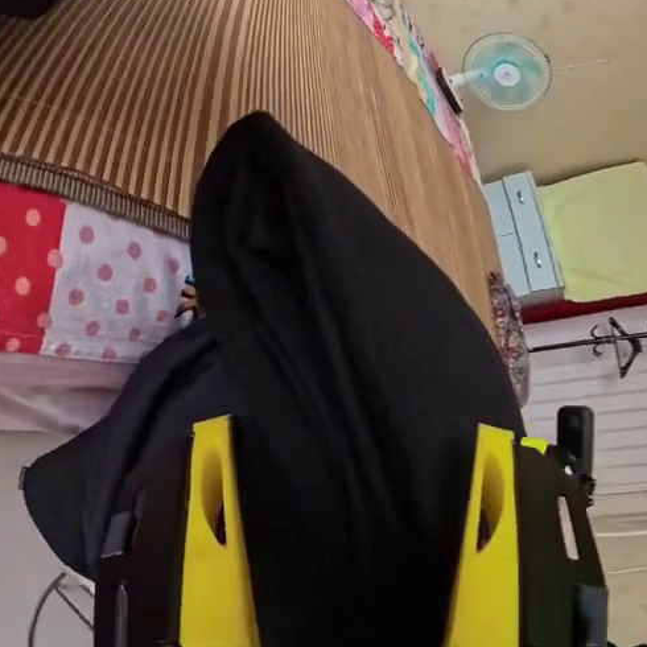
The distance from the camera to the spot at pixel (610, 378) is 212.4 cm.
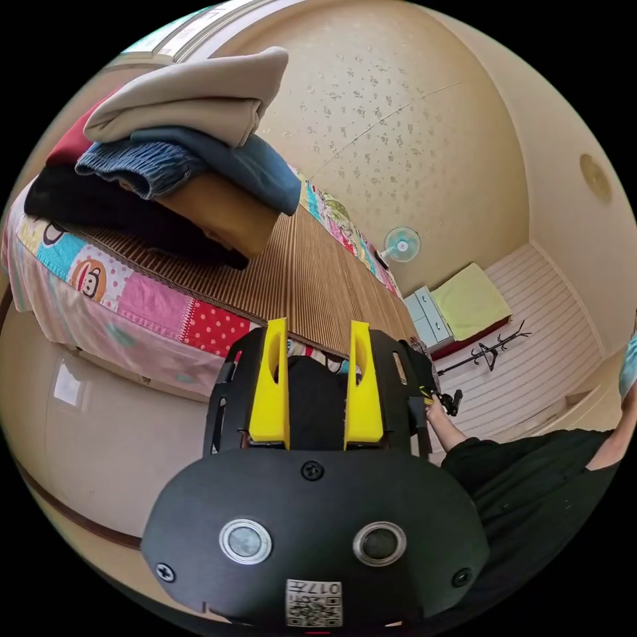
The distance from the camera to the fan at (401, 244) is 163.1 cm.
